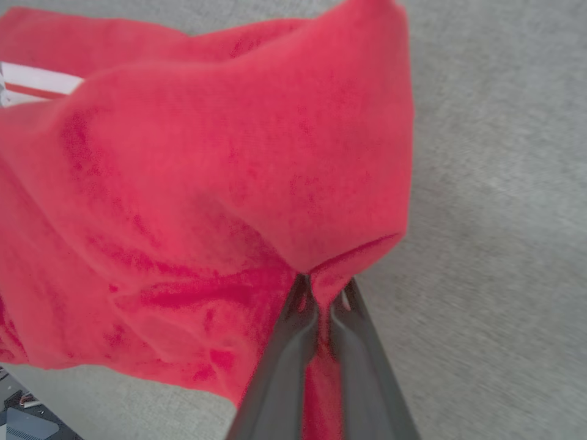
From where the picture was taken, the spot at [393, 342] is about 11.9 centimetres away.
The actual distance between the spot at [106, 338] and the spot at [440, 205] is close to 16.2 centimetres.
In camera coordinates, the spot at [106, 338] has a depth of 14.9 centimetres.
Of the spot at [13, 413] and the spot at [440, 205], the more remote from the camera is the spot at [13, 413].
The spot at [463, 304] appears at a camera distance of 11.2 centimetres.
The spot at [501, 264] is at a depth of 10.8 centimetres.
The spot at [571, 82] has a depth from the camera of 10.2 centimetres.
